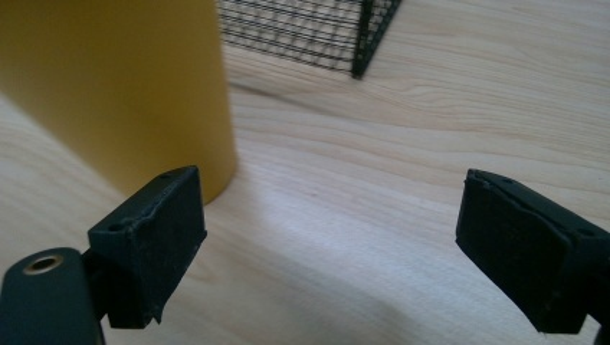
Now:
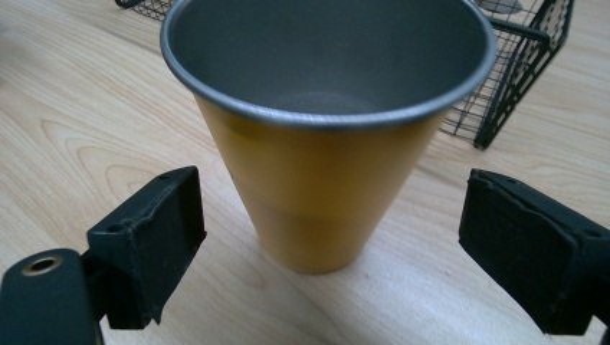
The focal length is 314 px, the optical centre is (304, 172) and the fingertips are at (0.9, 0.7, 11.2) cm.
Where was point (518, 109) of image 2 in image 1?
[396, 39]
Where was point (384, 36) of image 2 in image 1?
out of view
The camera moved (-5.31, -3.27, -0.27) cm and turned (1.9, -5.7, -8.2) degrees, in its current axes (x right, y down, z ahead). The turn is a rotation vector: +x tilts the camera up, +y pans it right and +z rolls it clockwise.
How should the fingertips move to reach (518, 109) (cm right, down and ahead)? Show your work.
In image 1: (396, 39)
Lens distortion: small
Without the rotation = (396, 39) rotated by (-1.9, 5.7, 8.2) degrees = (448, 63)
Parallax in x = 448 - 518 = -70 px
Pixels from centre = 448 - 304 = 144 px
Depth = (focal length * move right - pixels from centre * move ahead) / parallax = (314 * (-5.31) - 144 * (-0.27)) / (-70) = (-1667.34 - (-38.88)) / (-70) = -1628.46 / (-70) = 23.3 cm
Right of the camera ~ 16.1 cm
Down from the camera ~ -4.7 cm
Offset = (right, down, depth) - fingertips = (16.1, -4.7, 23.3) - (0.9, 0.7, 11.2) = (15.2, -5.4, 12.1) cm
Between the fingers? no
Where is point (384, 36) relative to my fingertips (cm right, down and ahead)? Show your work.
In image 1: out of view, so can't triangulate
Depth ~ 11.3 cm
Right of the camera = (x - centre x) * depth / focal length = (384 - 304) * 11.3 / 314 = 2.9 cm
Down from the camera = (y - centre y) * depth / focal length = (36 - 172) * 11.3 / 314 = -4.9 cm
Offset = (right, down, depth) - fingertips = (2.9, -4.9, 11.3) - (0.9, 0.7, 11.2) = (2.0, -5.6, 0.1) cm
Between the fingers? no
